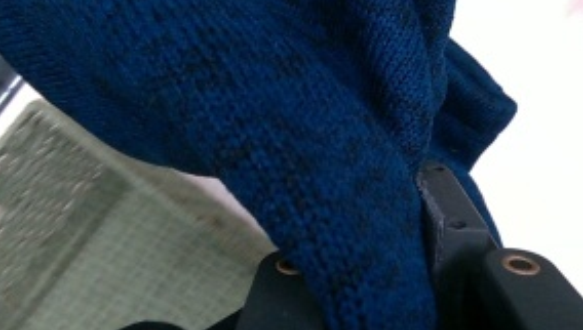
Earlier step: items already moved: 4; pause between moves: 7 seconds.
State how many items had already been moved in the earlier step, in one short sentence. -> 4 items had already been moved.
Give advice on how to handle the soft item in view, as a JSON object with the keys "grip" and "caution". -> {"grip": "pinch a thick fold firmly but gently", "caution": "lift slowly and avoid snagging or stretching the fabric"}
For this image, determine the depth of point (x=487, y=253). Give it in millimeters. Leave out the unit. -> 77
I need to know: is the knit at (x=317, y=126) over 60 millimeters from the camera? (Y/N) -> Y
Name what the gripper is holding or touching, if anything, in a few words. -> A dark blue knitted fabric item
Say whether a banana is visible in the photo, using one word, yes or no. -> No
Is point (x=448, y=281) nearer the camera than point (x=152, y=304), or is it the reverse? -> point (x=448, y=281)
Tell me the distance between the knit at (x=317, y=126) and point (x=475, y=29). Give it in millimeters. Leave out the unit. -> 386
